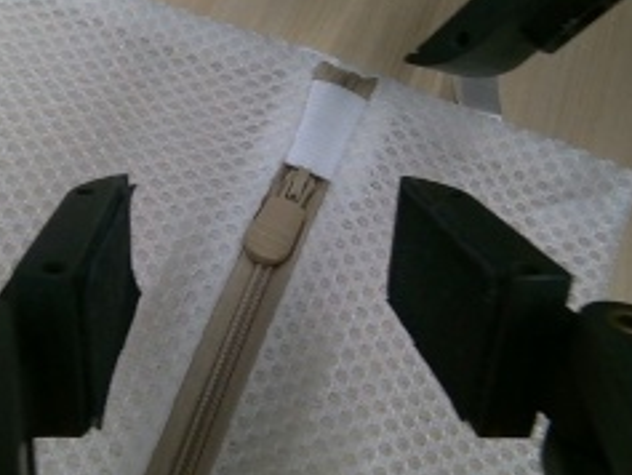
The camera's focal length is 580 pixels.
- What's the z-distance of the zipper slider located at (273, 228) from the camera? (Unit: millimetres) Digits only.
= 136
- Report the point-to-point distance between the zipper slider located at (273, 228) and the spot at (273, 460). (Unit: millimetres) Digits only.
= 51
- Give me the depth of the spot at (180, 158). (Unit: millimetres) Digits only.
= 139
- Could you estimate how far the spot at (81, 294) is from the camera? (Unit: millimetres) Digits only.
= 67
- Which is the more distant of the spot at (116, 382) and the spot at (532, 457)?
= spot at (532, 457)
